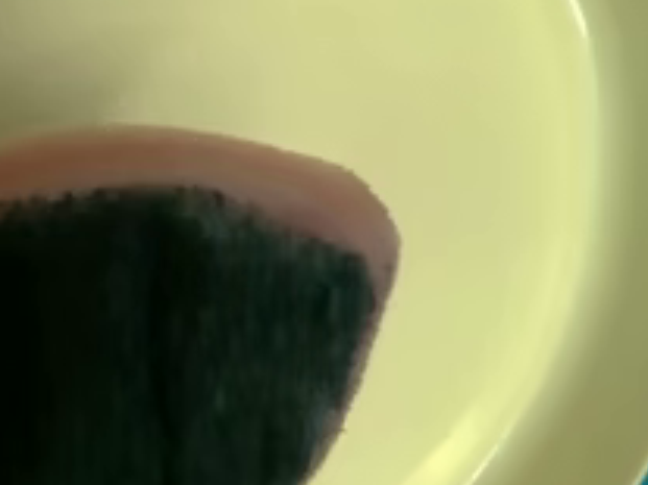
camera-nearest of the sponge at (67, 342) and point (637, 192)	the sponge at (67, 342)
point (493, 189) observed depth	18.4 cm
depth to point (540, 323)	20.0 cm
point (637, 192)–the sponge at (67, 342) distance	14.2 cm
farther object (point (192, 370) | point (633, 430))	point (633, 430)
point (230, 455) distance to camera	7.0 cm
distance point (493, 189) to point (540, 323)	3.0 cm
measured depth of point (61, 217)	6.5 cm
